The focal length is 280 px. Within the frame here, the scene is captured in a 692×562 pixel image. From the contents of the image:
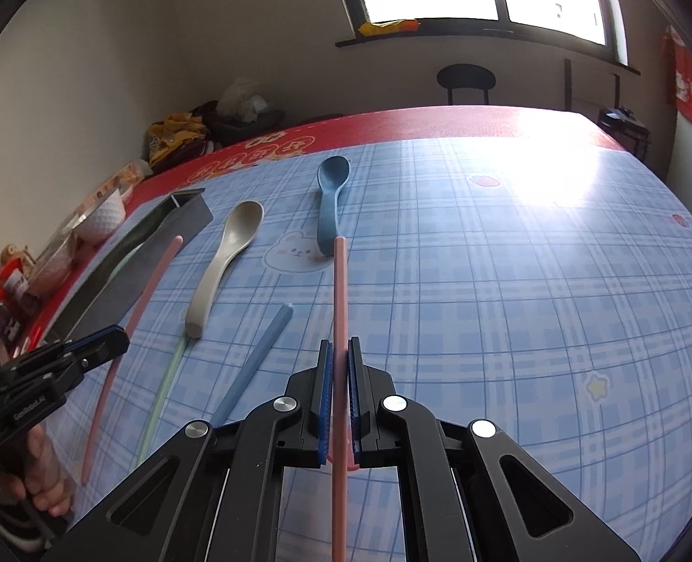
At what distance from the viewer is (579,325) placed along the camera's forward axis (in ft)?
0.398

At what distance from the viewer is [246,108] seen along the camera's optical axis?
0.943 m

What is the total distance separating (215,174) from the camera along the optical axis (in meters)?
0.460

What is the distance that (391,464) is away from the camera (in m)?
0.067

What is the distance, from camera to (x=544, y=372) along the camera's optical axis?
0.369 feet

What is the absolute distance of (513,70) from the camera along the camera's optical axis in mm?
794

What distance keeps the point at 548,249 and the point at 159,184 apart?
2.517 feet

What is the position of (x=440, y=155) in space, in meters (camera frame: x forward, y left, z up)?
(0.297, -0.112, 0.148)

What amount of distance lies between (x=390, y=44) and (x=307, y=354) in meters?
1.254

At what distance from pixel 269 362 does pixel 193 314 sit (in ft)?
0.240

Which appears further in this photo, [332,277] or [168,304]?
[168,304]

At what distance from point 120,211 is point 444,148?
0.637 meters

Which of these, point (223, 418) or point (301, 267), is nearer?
point (223, 418)

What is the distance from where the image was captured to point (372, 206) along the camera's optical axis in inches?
9.71

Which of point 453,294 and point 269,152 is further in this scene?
point 269,152

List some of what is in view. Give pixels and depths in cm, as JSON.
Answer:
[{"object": "dark blue spoon", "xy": [330, 195], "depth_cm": 23.9}]

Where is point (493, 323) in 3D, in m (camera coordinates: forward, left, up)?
(0.141, -0.082, -0.023)

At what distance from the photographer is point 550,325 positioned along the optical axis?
12.8 centimetres
